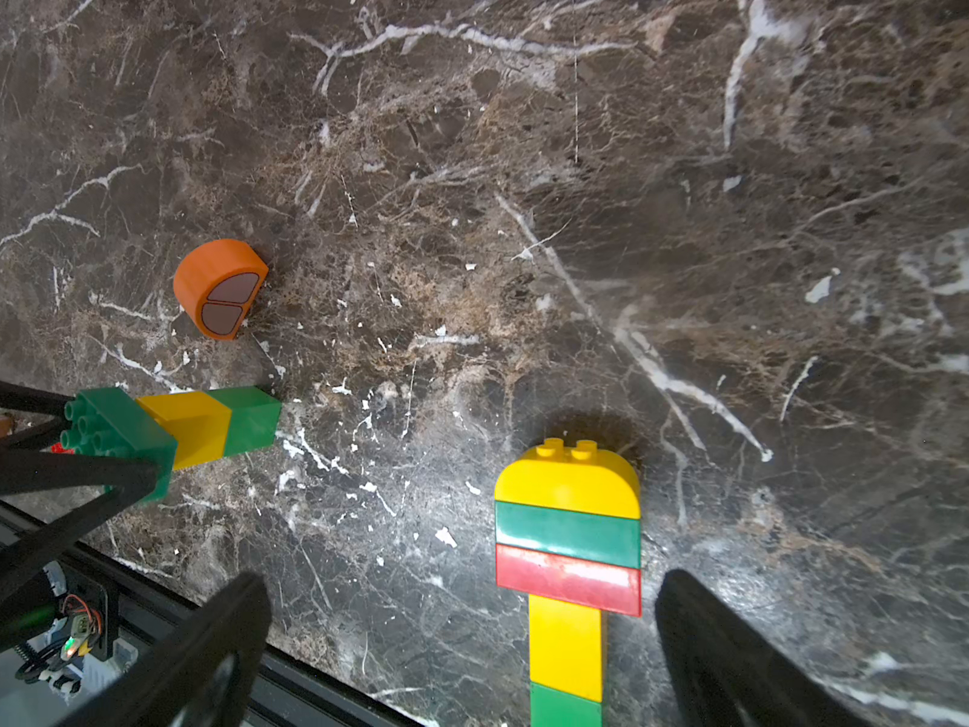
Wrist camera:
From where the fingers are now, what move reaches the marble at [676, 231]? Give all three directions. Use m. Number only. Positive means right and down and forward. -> 0.096, -0.054, 0.130
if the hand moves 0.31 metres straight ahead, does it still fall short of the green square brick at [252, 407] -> No.
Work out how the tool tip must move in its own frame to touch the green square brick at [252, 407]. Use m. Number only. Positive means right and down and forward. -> -0.142, 0.059, 0.167
